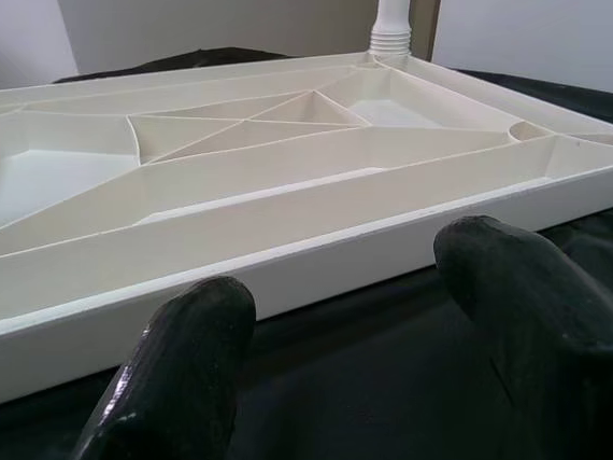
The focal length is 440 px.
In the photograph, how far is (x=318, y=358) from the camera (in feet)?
0.463

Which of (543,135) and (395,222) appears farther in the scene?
(543,135)

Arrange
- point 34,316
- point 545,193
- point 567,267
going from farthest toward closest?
point 545,193, point 34,316, point 567,267

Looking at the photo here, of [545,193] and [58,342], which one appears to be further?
[545,193]

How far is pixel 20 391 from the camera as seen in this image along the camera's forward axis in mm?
122

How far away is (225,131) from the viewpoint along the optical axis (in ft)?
0.756

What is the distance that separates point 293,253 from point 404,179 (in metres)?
0.067

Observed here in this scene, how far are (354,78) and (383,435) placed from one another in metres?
0.287

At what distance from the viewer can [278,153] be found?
221mm

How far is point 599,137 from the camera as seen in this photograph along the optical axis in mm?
231

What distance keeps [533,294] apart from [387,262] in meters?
0.093

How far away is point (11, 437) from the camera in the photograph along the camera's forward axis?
4.60 inches

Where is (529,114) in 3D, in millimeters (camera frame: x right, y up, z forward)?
(136, 70, 265)

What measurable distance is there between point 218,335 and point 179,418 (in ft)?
0.058

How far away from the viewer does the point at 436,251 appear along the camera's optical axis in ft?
0.336

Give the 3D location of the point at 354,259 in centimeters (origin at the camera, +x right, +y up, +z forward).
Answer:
(1.7, -1.0, 15.2)

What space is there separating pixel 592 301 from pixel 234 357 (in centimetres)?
5.9

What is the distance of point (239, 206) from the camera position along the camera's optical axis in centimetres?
15.8

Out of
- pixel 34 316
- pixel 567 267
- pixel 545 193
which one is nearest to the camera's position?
pixel 567 267

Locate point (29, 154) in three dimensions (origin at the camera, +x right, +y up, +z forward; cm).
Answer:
(-16.9, 4.6, 26.5)

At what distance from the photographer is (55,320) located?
11.3cm

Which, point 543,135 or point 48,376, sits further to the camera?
point 543,135
